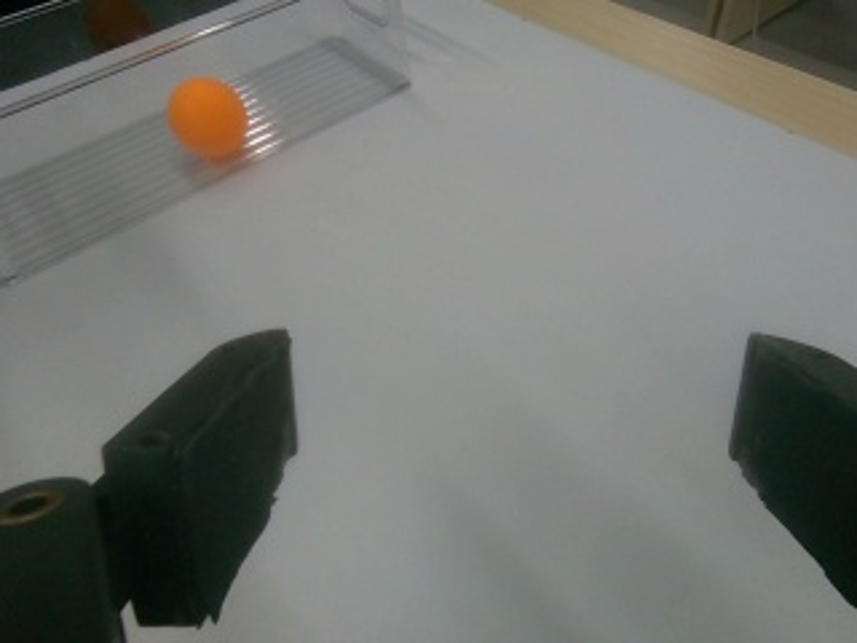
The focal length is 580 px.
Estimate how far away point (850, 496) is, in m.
0.074
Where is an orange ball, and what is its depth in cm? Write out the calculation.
Pixel: (207, 105)
Opposite edges: (170, 117), (247, 117)
Size in pixels = 247 − 170 = 77 px
Real size ≈ 3.8 cm
Distance = focal length × real size ÷ size in pixels = 580 × 3.8 ÷ 77 = 28.6 cm
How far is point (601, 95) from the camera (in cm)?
34.4
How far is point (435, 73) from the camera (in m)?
0.369
